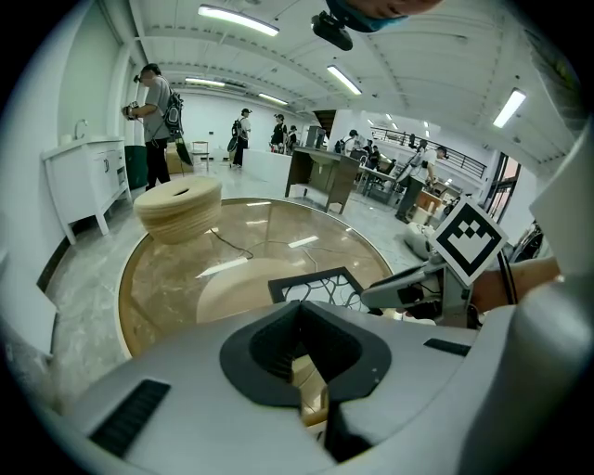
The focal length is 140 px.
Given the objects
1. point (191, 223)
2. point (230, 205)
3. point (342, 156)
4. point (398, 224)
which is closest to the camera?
point (191, 223)

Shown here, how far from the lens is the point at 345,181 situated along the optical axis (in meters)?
1.605

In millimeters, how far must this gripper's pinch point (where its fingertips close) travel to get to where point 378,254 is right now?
346

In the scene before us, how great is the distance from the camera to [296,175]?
201.3 cm

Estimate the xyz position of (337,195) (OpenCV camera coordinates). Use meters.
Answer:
(0.488, -0.486, 1.662)

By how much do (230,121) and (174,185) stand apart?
596.3 centimetres

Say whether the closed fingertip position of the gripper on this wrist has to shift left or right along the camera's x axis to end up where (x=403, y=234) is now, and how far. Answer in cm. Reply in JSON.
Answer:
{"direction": "right", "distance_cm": 167.8}

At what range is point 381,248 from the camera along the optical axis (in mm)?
1399

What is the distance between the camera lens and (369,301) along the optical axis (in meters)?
0.177

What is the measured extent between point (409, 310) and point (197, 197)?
39.7 centimetres

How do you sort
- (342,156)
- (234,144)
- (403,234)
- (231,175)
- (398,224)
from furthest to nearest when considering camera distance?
(234,144)
(231,175)
(398,224)
(403,234)
(342,156)

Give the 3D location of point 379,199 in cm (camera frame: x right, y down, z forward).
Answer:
(241.5, -103.1, 376.5)

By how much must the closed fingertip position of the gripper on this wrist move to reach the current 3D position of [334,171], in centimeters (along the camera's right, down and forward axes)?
(46.5, -87.2, 157.6)

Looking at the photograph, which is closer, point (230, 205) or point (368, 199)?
point (230, 205)

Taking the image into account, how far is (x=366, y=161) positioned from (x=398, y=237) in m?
3.122

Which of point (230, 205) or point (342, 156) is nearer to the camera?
point (230, 205)

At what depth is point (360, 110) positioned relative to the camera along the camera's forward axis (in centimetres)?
333.7

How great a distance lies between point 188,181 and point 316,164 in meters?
2.034

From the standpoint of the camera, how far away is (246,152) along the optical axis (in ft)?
10.162

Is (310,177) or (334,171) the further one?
(310,177)

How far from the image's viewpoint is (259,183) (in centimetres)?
255.4

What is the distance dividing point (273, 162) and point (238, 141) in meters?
1.641

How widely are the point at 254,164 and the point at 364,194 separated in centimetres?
322.2

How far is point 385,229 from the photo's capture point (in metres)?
1.920

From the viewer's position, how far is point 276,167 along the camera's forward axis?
8.641ft

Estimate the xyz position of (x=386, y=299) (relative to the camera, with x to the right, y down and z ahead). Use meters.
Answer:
(0.114, 0.083, 0.153)
